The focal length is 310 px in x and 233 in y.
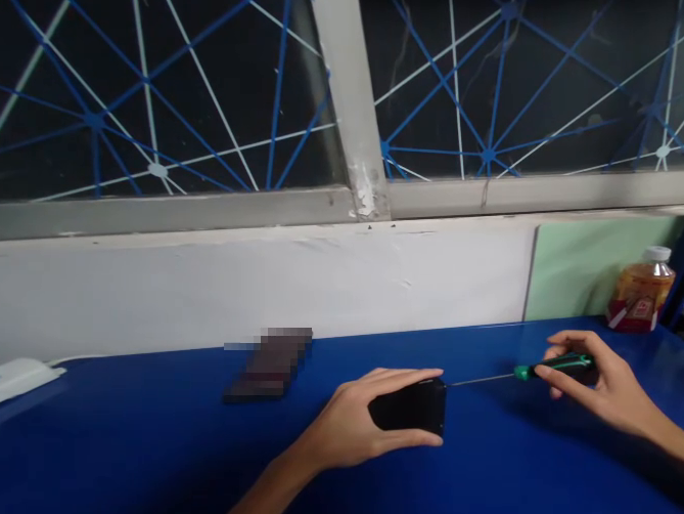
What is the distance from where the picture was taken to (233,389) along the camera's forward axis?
0.453 metres

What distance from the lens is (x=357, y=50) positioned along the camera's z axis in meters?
0.397

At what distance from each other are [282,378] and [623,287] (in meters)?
0.526

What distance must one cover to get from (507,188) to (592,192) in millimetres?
153

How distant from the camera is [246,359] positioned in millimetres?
483

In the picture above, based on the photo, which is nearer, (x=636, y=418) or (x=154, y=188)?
(x=636, y=418)

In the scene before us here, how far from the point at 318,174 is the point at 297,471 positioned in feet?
1.515

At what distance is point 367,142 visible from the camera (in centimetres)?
45.4

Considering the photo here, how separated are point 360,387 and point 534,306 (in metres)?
0.372

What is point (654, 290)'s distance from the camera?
33.8 centimetres

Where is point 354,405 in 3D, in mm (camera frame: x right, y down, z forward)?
(11, 168, 268)

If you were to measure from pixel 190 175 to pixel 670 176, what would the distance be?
30.39 inches

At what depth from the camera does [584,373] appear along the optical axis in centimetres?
23.6

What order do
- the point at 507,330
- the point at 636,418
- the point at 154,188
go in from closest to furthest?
the point at 636,418 < the point at 507,330 < the point at 154,188

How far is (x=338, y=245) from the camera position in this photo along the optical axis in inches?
18.41

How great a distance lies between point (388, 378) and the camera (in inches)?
11.24

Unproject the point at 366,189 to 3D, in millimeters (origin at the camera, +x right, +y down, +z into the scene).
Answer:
(41, -132, 487)

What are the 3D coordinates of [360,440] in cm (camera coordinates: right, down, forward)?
(1.4, 19.3, 24.5)

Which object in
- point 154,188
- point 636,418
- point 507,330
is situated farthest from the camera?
point 154,188

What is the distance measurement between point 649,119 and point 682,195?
184 mm

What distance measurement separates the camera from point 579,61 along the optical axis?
391 millimetres

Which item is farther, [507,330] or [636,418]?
[507,330]

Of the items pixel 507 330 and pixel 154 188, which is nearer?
pixel 507 330
